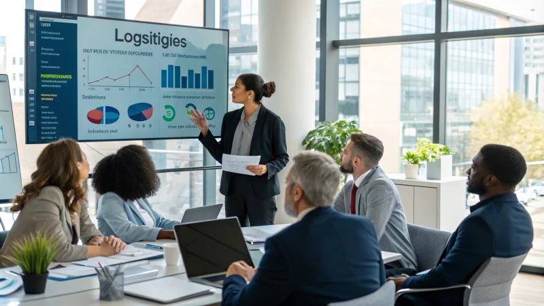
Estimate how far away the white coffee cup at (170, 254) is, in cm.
261.9
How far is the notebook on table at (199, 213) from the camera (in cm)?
312.7
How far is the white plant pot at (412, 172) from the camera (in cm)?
596.9
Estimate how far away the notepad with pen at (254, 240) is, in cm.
312.1
